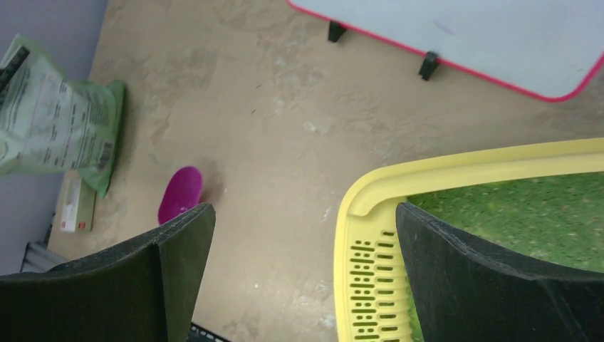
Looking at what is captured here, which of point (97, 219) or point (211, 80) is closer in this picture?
point (211, 80)

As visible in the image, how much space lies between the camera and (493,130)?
375mm

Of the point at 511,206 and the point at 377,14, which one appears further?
the point at 377,14

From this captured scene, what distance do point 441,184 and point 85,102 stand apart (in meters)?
0.617

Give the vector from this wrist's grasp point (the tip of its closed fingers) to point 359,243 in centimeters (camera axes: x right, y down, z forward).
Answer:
(5.7, 5.7, 18.5)

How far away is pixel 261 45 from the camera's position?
0.538 meters

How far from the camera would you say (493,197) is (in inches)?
14.23

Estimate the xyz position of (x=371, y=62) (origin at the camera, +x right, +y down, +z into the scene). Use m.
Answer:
(0.093, -0.166, 0.451)

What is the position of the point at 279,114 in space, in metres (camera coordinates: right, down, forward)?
(-0.046, -0.101, 0.504)

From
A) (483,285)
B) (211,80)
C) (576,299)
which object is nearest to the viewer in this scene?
(576,299)

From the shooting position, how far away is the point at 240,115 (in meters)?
0.536

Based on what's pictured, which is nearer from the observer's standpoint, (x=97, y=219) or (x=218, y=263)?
(x=218, y=263)

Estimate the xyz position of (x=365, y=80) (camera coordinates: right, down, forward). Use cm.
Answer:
(8.3, -13.9, 45.1)

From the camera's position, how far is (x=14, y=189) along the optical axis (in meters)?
0.697

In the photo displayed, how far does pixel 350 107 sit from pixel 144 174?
0.434 metres

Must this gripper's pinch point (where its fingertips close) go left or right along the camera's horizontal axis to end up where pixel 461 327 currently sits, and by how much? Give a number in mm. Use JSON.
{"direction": "right", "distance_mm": 45}

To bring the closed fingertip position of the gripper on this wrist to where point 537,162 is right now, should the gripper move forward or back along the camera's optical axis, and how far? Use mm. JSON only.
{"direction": "forward", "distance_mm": 108}

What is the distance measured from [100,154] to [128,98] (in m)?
0.148

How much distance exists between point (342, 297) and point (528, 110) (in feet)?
1.010

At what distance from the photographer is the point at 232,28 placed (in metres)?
0.572

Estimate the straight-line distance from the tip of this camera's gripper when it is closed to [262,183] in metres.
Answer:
0.357

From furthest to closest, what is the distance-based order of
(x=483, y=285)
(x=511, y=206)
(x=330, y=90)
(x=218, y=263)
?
(x=218, y=263)
(x=330, y=90)
(x=511, y=206)
(x=483, y=285)

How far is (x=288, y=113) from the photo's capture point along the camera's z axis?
497 mm

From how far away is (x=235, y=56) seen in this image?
55.9 cm

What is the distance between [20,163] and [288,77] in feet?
1.570

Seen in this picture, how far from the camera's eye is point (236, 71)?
21.78 inches

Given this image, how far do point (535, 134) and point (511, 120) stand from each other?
3.0 centimetres
